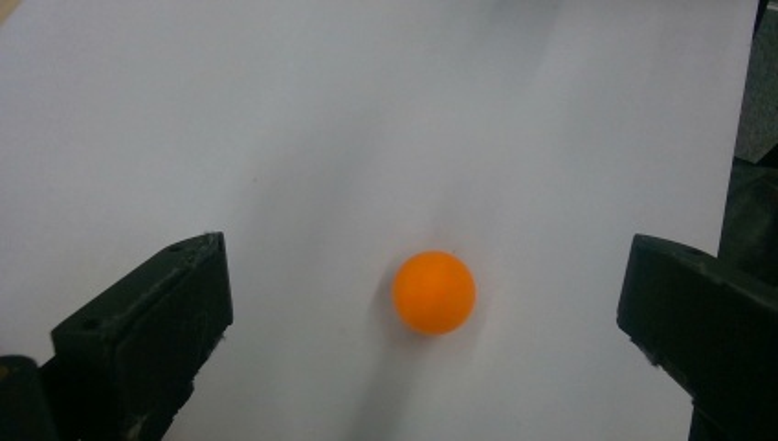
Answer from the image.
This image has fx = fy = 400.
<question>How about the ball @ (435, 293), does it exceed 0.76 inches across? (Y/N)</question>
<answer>Y</answer>
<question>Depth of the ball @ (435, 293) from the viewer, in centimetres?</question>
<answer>~18.1 centimetres</answer>
